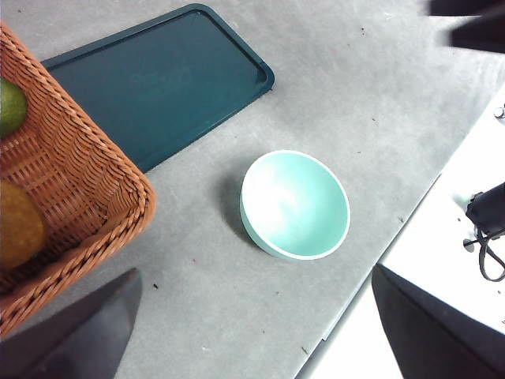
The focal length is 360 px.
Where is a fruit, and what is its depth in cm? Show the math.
Position in the image: (24, 230)
Edges: (23, 190), (23, 262)
Size in pixels = 262 − 190 = 72 px
Physical size ≈ 5.8 cm
Depth = focal length × physical size / size in pixels = 360 × 5.8 / 72 = 29.0 cm
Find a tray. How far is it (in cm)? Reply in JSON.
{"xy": [160, 82], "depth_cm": 43.2}
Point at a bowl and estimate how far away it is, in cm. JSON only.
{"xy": [295, 213], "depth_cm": 42.5}
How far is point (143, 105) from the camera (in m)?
0.409
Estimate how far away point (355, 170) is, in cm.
48.7
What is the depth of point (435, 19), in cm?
74.8
